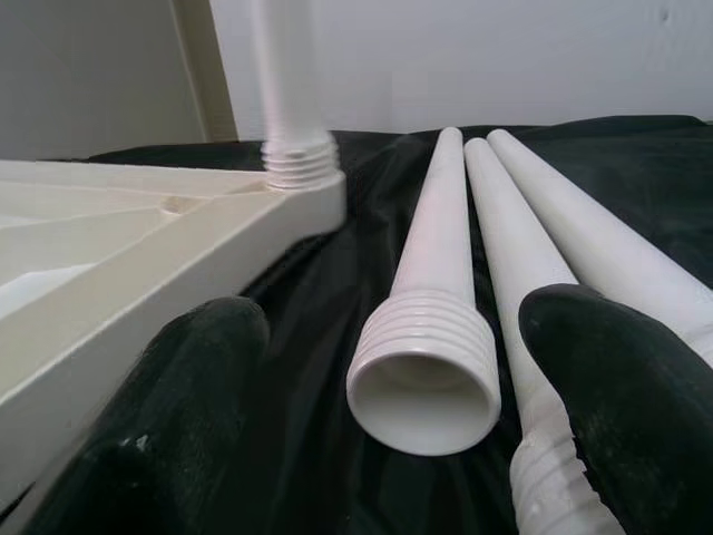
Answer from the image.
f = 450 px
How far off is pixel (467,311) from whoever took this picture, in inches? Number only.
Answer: 5.3
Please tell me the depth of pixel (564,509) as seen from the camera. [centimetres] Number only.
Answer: 8.5
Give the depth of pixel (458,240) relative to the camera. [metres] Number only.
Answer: 0.195
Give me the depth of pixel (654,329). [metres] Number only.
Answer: 0.070
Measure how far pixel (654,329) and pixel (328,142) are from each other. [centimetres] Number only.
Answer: 24.6
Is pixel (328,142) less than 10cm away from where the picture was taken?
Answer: No
